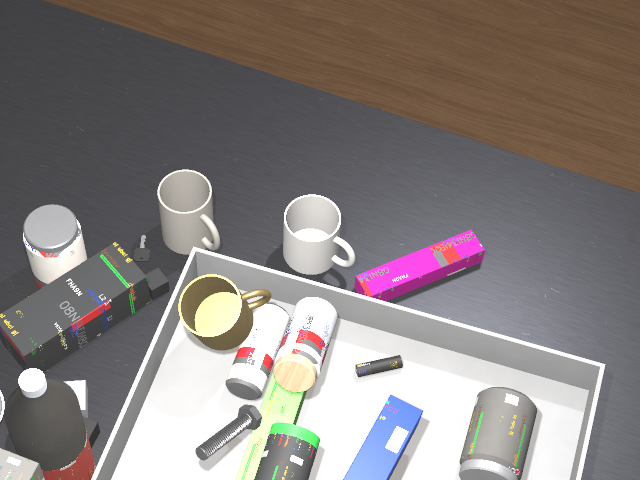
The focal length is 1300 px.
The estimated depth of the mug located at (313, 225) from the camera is 1.96 m.
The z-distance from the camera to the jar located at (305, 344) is 1.74 m.
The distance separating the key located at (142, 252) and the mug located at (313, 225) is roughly 0.26 m.
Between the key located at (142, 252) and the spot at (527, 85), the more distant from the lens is the spot at (527, 85).
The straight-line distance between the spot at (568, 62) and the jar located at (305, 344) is 1.49 m.
